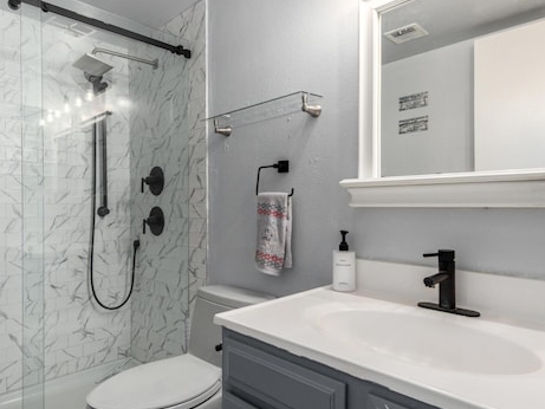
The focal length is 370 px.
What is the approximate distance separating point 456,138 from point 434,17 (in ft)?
1.34

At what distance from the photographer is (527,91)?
3.36 feet

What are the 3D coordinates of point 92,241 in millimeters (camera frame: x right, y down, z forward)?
(-1058, 219, 2096)

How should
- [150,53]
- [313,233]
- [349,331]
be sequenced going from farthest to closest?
[150,53] > [313,233] > [349,331]

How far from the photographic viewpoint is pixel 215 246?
1.92 meters

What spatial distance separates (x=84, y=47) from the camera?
6.07 feet

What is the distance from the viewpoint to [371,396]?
709mm

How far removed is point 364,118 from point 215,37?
41.4 inches

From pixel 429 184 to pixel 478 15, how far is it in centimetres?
51

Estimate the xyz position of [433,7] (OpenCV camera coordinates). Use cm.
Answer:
(51, -62, 121)

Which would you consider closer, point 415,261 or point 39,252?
point 415,261

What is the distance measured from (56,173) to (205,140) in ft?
2.63

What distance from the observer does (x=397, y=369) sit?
694mm

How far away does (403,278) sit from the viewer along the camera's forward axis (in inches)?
47.8

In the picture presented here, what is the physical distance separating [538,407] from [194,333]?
1.39m

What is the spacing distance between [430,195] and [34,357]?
1.85 metres

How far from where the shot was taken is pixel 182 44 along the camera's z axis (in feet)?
6.86

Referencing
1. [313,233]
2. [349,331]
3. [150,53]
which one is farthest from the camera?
[150,53]

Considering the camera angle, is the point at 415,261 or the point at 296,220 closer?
the point at 415,261

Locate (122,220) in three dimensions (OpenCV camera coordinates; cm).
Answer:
(-90, 10, 214)

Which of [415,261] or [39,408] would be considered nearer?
[415,261]

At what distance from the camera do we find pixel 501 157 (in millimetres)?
1052

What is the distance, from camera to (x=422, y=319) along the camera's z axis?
40.8 inches
